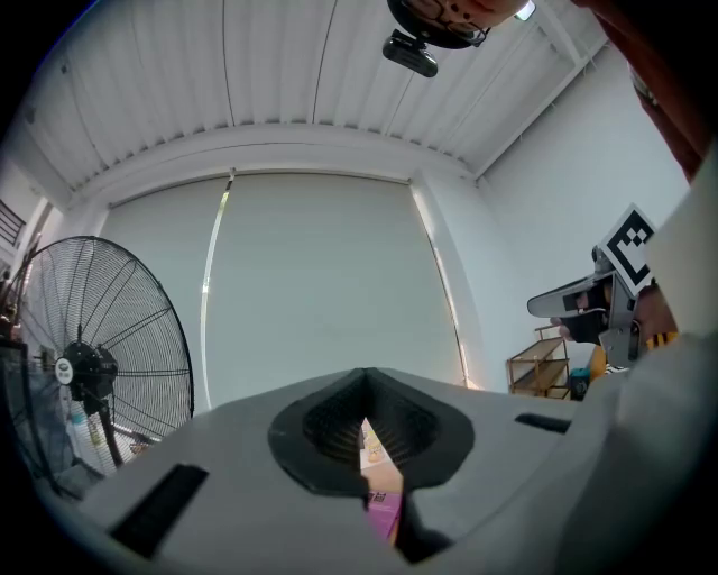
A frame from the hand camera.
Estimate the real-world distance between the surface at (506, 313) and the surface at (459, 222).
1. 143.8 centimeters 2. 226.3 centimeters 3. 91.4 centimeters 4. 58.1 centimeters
3. 91.4 centimeters
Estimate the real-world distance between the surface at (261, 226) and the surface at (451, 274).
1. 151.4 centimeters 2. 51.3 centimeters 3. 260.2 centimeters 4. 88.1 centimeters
1. 151.4 centimeters
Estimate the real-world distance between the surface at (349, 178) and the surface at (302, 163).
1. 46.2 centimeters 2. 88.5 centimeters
1. 46.2 centimeters
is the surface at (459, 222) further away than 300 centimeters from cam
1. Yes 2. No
2. No
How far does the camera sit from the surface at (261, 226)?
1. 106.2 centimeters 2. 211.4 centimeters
1. 106.2 centimeters
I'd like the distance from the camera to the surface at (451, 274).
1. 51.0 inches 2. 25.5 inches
1. 51.0 inches
